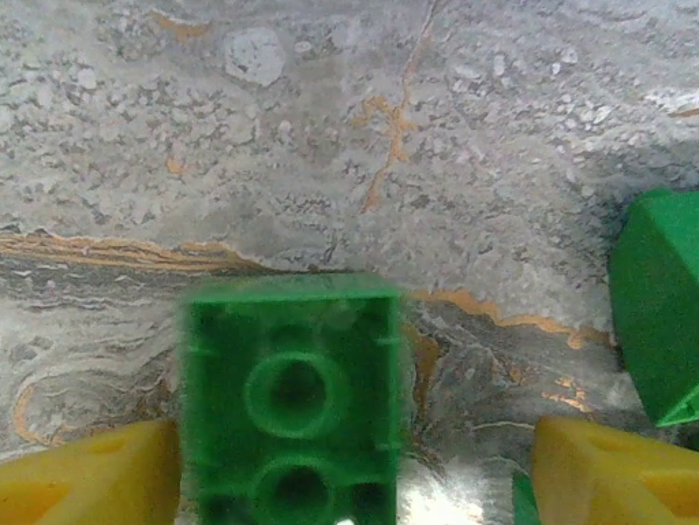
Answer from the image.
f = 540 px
Q1. What's the camera's distance to the green lego @ x=692, y=263, in cm? Roughly is fine. Tell me briefly.
A1. That's 8 cm.

Q2. Camera view: the green lego @ x=692, y=263 left or right of the gripper? Tell me briefly.
A2. Right, as far as I can tell.

